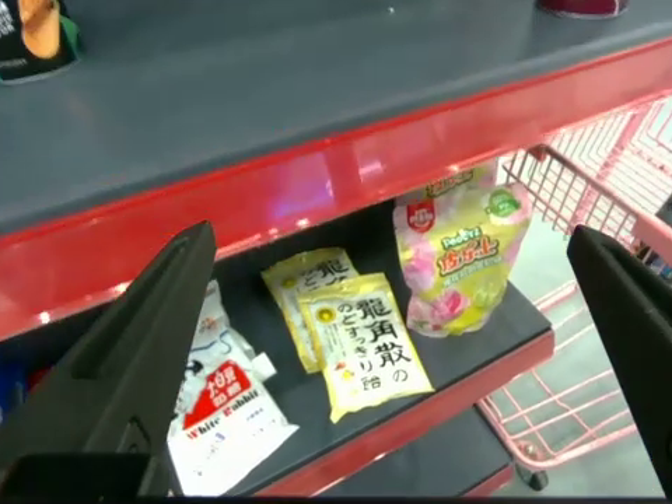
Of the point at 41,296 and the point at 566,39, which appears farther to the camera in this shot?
the point at 566,39

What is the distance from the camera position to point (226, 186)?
8.58 inches

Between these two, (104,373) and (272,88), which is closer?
(104,373)

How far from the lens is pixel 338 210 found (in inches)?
9.51

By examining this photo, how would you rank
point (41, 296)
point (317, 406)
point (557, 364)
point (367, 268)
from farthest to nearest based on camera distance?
1. point (557, 364)
2. point (367, 268)
3. point (317, 406)
4. point (41, 296)

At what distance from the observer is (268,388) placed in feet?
1.925

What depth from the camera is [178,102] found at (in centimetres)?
26.0

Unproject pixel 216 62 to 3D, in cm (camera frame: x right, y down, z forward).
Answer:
(-7.6, -12.0, 29.7)

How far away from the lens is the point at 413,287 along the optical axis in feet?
1.880

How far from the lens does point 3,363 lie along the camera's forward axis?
602 millimetres

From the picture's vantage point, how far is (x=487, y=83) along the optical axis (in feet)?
0.849

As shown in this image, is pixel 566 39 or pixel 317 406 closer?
pixel 566 39

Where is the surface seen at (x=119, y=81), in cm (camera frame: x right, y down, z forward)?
(-13.1, -10.3, 28.7)

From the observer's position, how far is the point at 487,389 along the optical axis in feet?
2.015

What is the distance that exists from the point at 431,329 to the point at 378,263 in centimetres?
14.5

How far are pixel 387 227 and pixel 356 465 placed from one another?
36.8 cm

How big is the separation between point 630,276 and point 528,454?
0.947m

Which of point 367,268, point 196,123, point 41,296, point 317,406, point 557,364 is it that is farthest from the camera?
point 557,364

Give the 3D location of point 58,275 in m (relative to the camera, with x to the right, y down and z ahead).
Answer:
(-0.119, 0.010, 0.202)

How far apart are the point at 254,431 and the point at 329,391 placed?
0.099 m

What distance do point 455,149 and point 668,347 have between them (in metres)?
0.191

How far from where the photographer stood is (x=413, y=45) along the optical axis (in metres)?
0.296

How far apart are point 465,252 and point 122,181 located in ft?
1.405
